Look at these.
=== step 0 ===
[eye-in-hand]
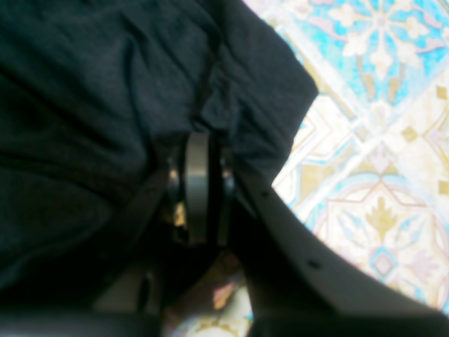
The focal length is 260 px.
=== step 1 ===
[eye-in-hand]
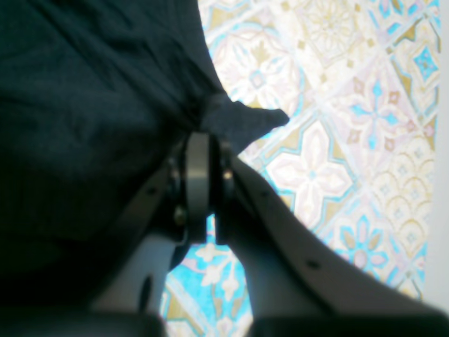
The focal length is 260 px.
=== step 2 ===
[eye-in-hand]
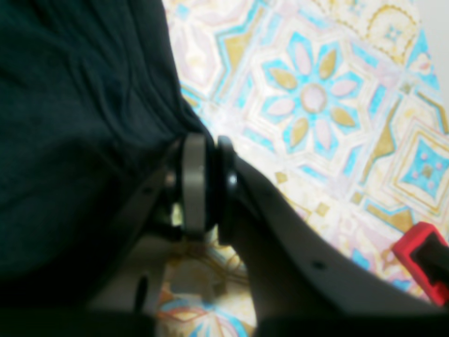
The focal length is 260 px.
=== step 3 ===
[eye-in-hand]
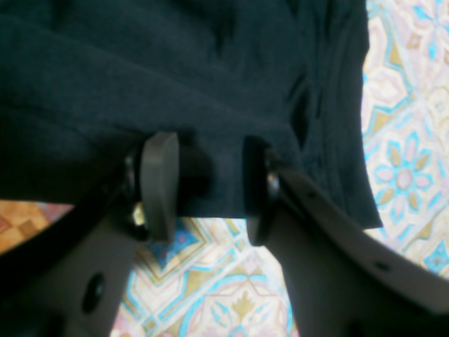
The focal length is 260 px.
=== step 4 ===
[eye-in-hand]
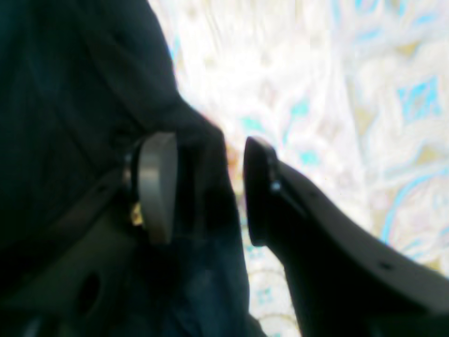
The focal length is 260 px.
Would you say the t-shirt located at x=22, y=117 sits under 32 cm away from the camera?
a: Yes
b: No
a: Yes
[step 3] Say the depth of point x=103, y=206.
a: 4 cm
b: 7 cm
b: 7 cm
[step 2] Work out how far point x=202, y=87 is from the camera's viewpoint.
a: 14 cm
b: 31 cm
a: 14 cm
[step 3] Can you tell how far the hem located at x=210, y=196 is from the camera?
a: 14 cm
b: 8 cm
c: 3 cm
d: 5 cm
a: 14 cm
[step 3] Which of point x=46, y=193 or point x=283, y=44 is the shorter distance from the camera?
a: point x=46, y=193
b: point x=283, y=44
a: point x=46, y=193
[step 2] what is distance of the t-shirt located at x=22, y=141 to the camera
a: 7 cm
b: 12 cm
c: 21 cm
b: 12 cm
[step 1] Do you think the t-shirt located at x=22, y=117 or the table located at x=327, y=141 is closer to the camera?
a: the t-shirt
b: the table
a: the t-shirt
